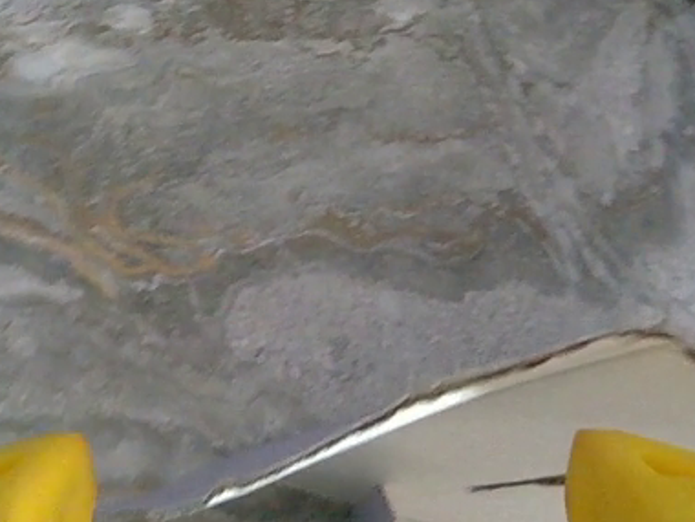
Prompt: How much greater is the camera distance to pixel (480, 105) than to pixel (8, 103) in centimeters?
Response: About 12.6 centimeters

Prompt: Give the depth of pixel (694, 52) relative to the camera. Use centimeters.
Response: About 48.7 centimeters

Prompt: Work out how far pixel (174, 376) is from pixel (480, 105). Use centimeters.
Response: About 19.9 centimeters

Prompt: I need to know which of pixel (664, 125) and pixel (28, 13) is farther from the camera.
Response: Pixel (664, 125)

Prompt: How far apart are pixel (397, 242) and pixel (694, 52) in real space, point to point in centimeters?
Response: About 33.3 centimeters

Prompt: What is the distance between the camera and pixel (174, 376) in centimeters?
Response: About 20.7 centimeters

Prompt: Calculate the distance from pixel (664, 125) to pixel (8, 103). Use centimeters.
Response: About 36.1 centimeters

